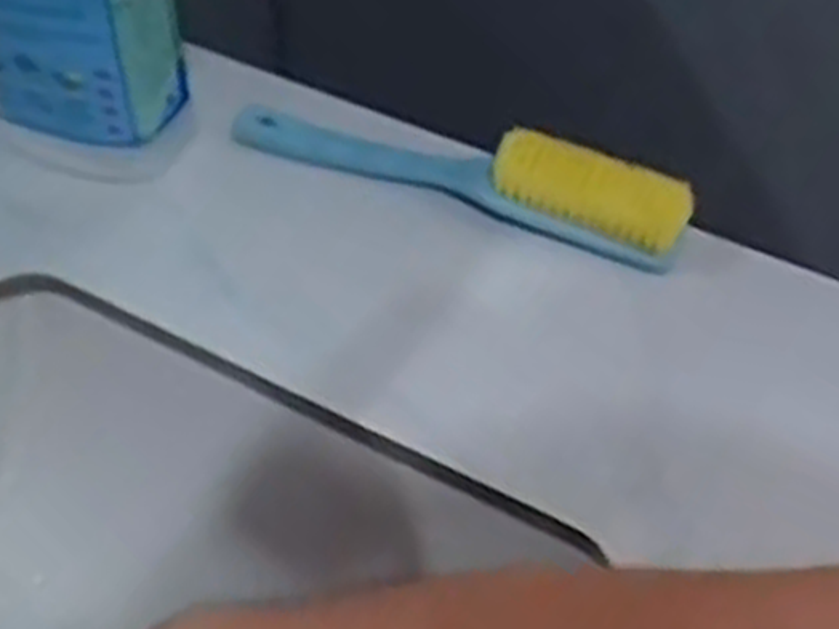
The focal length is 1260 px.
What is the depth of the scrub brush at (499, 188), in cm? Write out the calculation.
Opposite edges: (245, 108), (677, 244)
True span across the line of sight ≈ 21.4 cm
Span in pixels = √((677 - 245)² + (244 - 108)²) = 453 px
Distance from the camera = focal length × true span / span in pixels = 1260 × 21.4 / 453 = 59.5 cm
